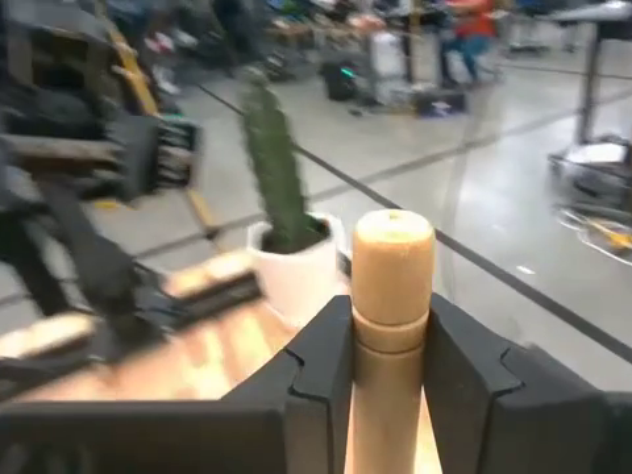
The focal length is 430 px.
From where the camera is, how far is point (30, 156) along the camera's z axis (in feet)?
0.955

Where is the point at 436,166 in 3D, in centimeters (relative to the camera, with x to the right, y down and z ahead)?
(94.7, -55.2, 327.9)

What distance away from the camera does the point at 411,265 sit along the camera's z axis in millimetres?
80

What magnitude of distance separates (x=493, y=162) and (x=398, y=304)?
3375mm

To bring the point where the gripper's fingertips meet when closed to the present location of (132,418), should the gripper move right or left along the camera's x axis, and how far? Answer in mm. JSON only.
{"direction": "left", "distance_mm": 33}

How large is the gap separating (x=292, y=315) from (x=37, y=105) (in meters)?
0.441

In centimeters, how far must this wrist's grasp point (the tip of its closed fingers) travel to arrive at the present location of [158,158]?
26.1

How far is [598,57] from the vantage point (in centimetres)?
246.8

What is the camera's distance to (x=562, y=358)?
1.518 meters

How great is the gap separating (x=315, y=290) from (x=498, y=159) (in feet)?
9.739

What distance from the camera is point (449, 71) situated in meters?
4.744

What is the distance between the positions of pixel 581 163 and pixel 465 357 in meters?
2.974

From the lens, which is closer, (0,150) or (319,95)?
(0,150)

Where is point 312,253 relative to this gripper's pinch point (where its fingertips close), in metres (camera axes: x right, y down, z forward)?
(-0.021, 0.003, 0.478)

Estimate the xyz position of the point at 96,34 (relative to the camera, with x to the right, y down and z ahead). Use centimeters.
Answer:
(-14.4, -13.4, 28.9)

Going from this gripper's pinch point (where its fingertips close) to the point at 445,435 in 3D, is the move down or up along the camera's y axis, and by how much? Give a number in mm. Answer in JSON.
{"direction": "down", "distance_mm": 20}

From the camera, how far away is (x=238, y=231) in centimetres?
289.8

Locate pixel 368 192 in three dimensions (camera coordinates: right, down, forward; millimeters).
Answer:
(384, -322, 3093)

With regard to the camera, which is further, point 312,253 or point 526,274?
point 526,274

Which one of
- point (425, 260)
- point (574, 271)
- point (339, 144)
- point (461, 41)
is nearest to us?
point (425, 260)

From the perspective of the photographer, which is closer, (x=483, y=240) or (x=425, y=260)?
(x=425, y=260)

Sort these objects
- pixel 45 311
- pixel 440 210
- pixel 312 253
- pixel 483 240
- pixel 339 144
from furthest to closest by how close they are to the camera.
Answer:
pixel 339 144
pixel 440 210
pixel 483 240
pixel 45 311
pixel 312 253

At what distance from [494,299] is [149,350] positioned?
5.255ft

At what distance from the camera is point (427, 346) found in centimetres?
9.1

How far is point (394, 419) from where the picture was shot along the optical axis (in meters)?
0.095

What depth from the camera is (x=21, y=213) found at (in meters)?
1.013

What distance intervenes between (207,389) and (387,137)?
3.758 meters
